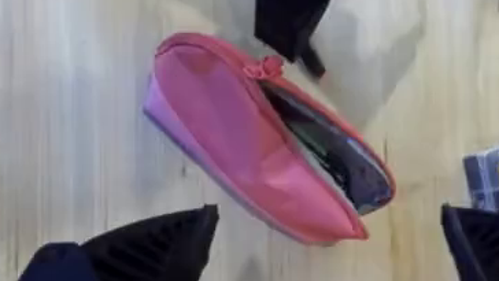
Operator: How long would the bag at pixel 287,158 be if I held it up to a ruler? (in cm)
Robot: Roughly 22.7 centimeters.
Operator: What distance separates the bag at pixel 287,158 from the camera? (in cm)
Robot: Roughly 40.2 centimeters.
